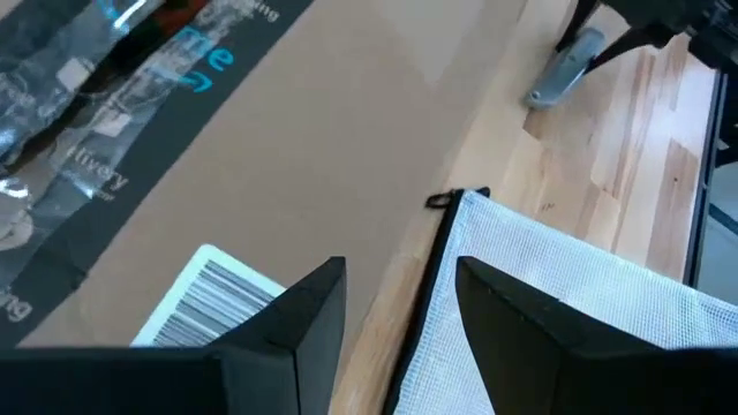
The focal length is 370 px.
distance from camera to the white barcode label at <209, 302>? 0.138 meters
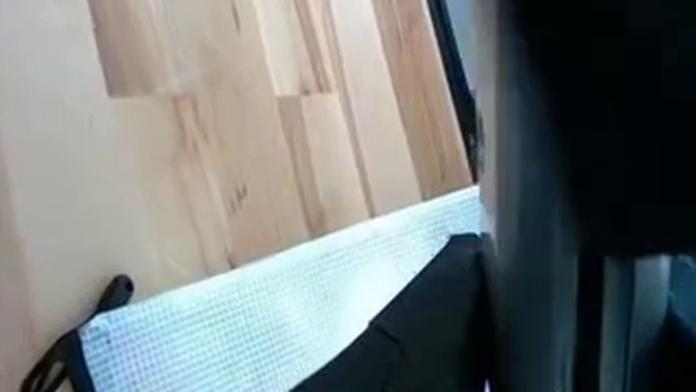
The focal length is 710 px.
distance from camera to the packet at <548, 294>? 0.066 meters
